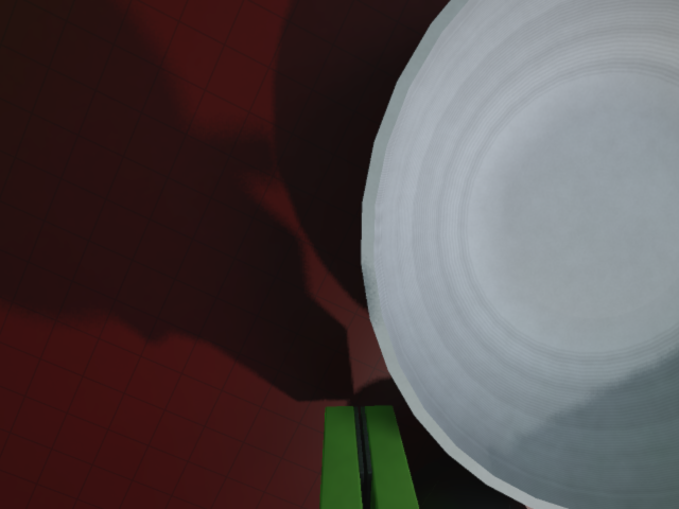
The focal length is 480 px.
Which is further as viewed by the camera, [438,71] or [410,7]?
[410,7]

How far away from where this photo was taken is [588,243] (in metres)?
0.152

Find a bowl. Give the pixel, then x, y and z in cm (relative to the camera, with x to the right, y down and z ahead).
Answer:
[590, 248], at (7.9, -0.2, 15.2)

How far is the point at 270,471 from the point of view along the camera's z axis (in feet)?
0.540

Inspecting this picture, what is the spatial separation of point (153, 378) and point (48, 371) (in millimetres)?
33

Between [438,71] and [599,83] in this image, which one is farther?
[599,83]

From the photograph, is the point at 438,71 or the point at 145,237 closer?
the point at 438,71

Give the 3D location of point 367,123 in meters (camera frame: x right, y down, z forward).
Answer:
(0.008, -0.040, 0.146)

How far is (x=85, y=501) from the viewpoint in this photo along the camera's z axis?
0.535 ft

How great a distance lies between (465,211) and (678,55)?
75 millimetres

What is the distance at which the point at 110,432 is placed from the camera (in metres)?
0.159

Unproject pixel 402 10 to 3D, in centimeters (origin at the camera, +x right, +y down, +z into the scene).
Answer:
(1.8, -7.2, 14.0)

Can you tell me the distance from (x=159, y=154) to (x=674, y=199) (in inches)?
6.28

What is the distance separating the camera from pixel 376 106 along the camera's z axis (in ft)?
0.475

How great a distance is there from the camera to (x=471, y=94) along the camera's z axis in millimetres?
132

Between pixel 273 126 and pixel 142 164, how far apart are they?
4.1 cm

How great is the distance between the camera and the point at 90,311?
152mm

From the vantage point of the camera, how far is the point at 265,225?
0.150 m
